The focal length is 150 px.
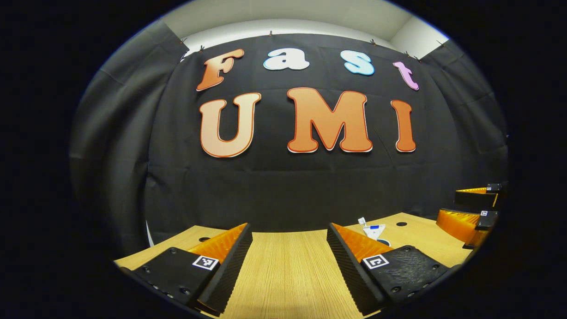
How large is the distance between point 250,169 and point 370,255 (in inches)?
22.97

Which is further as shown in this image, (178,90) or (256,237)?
(178,90)

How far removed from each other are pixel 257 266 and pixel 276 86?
2.711 ft

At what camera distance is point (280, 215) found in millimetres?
598

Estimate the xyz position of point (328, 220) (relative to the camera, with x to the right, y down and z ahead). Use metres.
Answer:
(0.202, 0.314, 0.592)

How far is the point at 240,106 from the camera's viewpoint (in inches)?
24.86

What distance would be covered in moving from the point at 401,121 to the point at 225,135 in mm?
909

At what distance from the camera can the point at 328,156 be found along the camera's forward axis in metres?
0.612

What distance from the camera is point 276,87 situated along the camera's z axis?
0.638 meters

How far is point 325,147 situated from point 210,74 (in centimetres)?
79.6

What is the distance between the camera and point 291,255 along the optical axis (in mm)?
388

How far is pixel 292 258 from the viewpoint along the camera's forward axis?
367 mm

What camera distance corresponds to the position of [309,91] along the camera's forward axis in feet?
2.061

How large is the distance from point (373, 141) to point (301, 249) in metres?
0.608

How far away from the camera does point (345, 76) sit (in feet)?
2.108

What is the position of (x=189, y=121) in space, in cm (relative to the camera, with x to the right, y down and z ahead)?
(-49.2, -22.8, 63.7)

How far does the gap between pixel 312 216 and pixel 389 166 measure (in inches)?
18.25

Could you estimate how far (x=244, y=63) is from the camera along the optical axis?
65.5 centimetres

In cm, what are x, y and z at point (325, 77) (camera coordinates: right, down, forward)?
(21.8, -49.2, 64.4)
